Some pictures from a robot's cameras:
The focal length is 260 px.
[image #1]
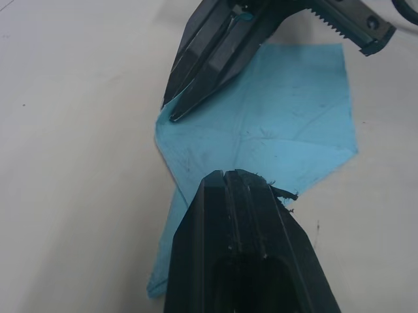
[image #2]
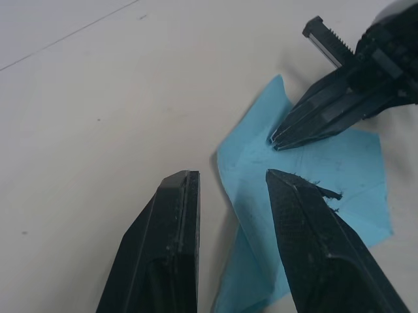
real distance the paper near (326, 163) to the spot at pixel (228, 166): 57 mm.
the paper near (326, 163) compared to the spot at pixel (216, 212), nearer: The spot at pixel (216, 212).
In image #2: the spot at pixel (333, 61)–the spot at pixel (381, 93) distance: 38 mm.
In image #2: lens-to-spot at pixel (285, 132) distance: 136 mm.
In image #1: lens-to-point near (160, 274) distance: 84 mm.
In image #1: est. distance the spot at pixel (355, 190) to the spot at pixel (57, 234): 116 mm.
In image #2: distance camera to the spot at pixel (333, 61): 160 mm.
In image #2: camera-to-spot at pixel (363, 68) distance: 142 mm.
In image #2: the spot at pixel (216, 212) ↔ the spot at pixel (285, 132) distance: 58 mm.
